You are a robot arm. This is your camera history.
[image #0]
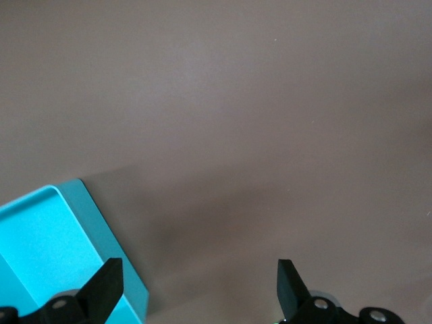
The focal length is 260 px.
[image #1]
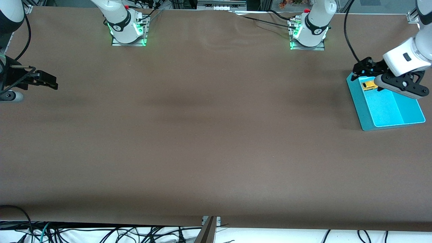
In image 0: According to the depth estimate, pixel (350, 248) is 609 millimetres from the camera.
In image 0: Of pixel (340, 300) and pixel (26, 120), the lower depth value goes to pixel (26, 120).
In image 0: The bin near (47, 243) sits 546 millimetres from the camera.
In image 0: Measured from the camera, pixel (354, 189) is 582 millimetres away.
